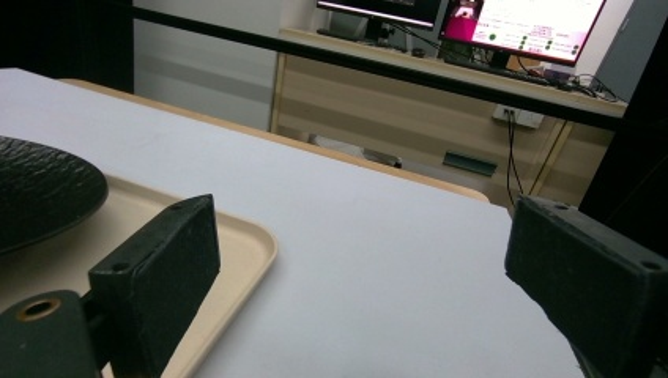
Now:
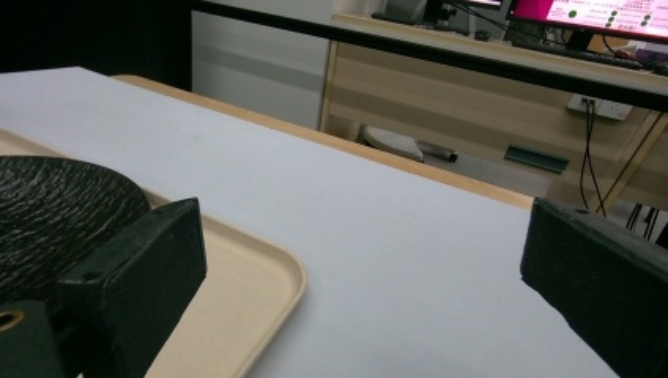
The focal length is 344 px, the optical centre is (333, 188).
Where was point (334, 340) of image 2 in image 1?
[305, 293]
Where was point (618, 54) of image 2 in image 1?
[530, 72]
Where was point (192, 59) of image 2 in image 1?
[134, 68]
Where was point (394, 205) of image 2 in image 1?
[348, 191]
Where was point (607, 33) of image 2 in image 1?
[520, 55]
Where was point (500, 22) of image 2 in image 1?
[433, 42]
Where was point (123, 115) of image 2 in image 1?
[76, 115]
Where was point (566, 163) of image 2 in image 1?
[495, 166]
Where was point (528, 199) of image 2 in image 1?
[461, 188]
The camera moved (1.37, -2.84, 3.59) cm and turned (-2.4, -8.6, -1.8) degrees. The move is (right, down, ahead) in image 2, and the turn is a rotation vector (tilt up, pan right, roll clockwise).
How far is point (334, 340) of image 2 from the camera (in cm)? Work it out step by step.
In image 1: (305, 293)
Lens distortion: small
Corrected for the turn = (305, 293) rotated by (2.4, 8.6, 1.8) degrees = (354, 277)
Shift in y = 277 - 340 = -63 px
Pixels from centre = 277 - 188 = 89 px
Depth = (focal length * move down - pixels from centre * move ahead) / shift = (344 * (-2.84) - 89 * 3.59) / (-63) = (-976.96 - 319.51) / (-63) = -1296.47 / (-63) = 20.6 cm
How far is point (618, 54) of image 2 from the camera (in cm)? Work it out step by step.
In image 1: (530, 72)
Lens distortion: small
Corrected for the turn = (530, 72) rotated by (2.4, 8.6, 1.8) degrees = (614, 50)
Shift in x = 614 - 618 = -4 px, too small to triangulate
Depth ~ 132.2 cm
